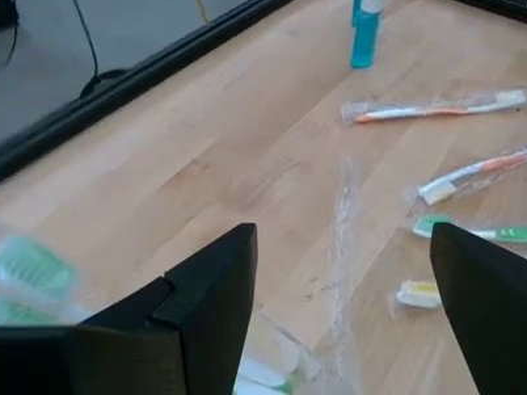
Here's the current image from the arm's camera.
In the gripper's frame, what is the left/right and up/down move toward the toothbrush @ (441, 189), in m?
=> Right by 0.111 m, down by 0.096 m.
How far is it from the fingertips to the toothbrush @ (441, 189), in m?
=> Approximately 0.291 m.
